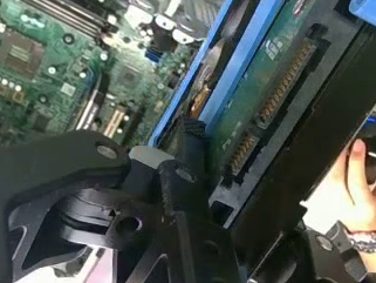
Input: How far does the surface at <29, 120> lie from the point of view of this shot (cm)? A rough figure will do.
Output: The range from the camera to the surface at <29, 120> is 53 cm.
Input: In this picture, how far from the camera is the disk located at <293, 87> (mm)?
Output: The z-distance from the camera to the disk located at <293, 87> is 113 mm.
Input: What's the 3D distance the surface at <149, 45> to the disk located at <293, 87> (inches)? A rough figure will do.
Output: A straight line from the surface at <149, 45> to the disk located at <293, 87> would be 15 in long.
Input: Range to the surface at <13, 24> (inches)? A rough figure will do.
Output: In this image, the depth of the surface at <13, 24> is roughly 19 in.
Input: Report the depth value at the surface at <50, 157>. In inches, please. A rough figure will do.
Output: The surface at <50, 157> appears at a camera distance of 4 in.
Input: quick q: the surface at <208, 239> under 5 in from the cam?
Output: yes
